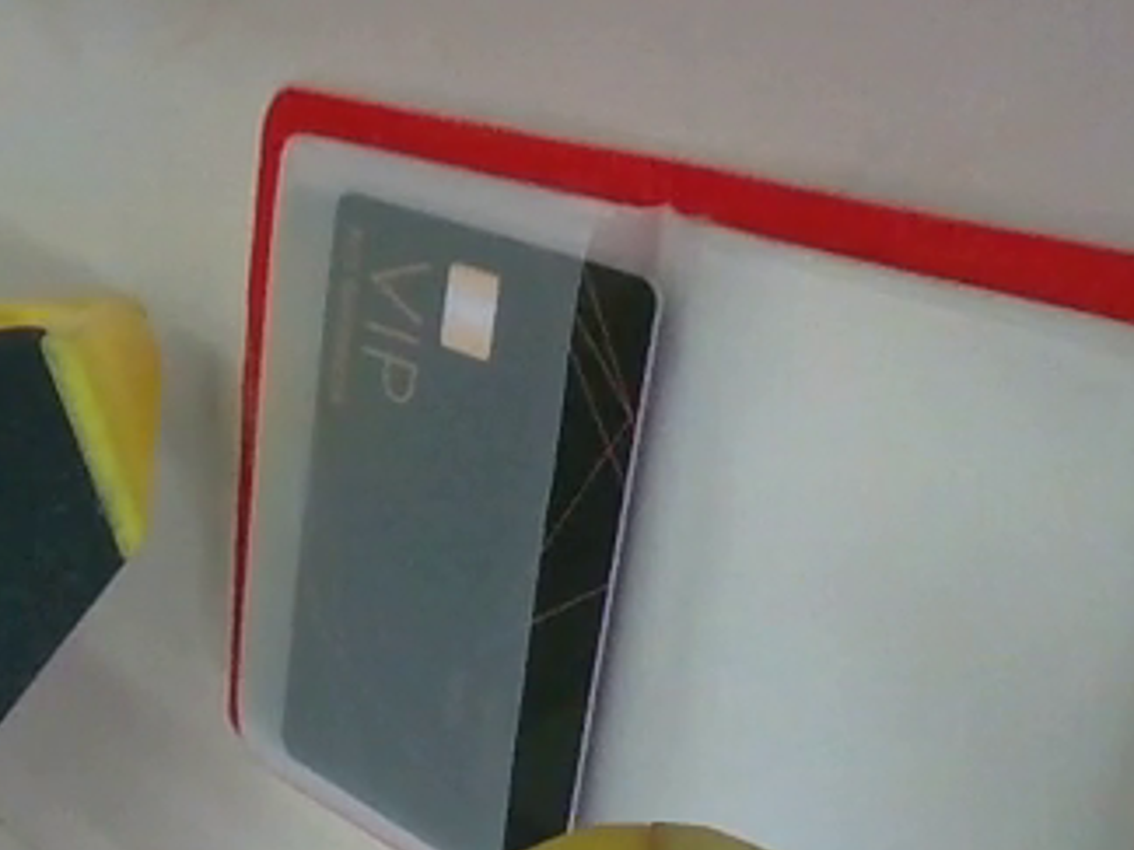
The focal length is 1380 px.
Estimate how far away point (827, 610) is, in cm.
15.8
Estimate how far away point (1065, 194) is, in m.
0.14
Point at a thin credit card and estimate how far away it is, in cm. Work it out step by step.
Position in the image: (484, 358)
Opposite edges: (406, 827), (501, 237)
Size in the image = √((501 - 406)² + (827 - 237)²) = 598 px
Physical size ≈ 8.7 cm
Depth = focal length · physical size / size in the image = 1380 · 8.7 / 598 = 20.1 cm
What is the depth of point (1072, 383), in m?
0.14
